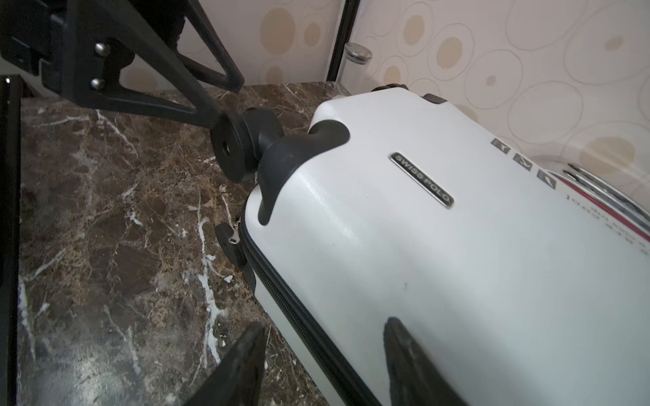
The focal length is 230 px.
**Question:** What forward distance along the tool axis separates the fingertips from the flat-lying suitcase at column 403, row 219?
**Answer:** 2.2 inches.

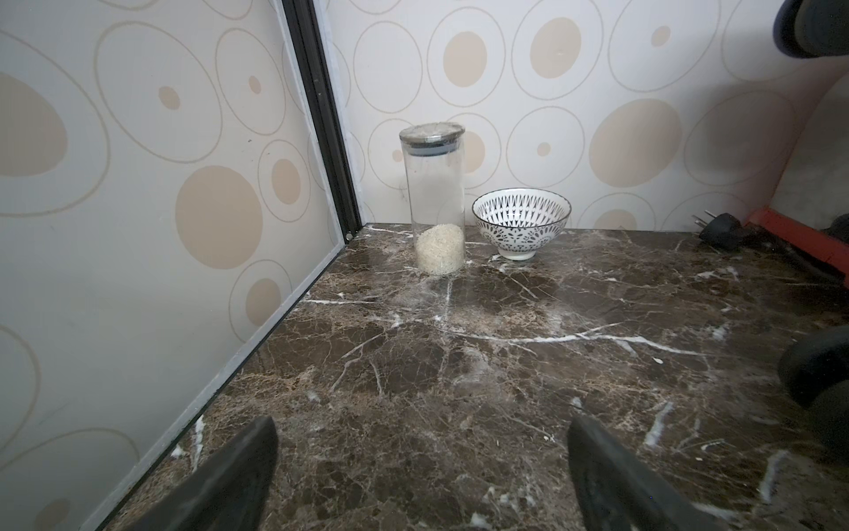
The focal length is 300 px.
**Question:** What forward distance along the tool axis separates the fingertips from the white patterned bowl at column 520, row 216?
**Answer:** 13.1 inches.

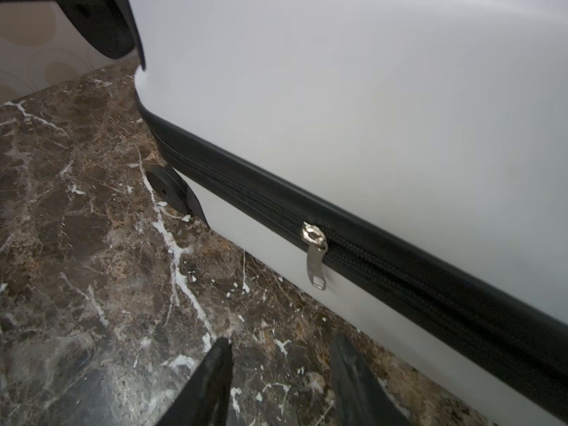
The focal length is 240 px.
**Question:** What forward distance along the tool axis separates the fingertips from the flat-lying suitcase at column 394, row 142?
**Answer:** 0.4 inches.

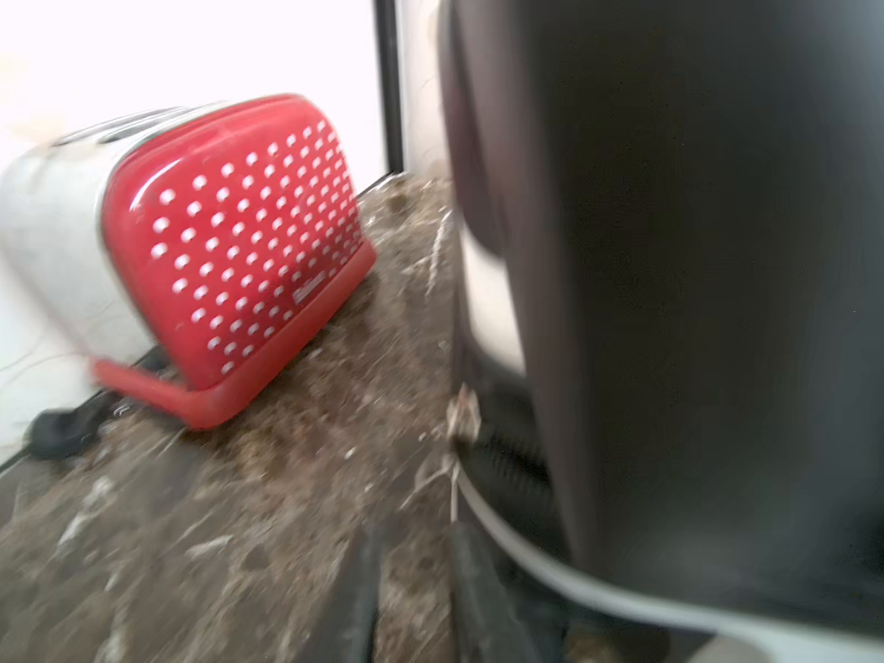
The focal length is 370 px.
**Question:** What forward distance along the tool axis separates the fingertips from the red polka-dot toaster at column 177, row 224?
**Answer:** 7.2 inches.

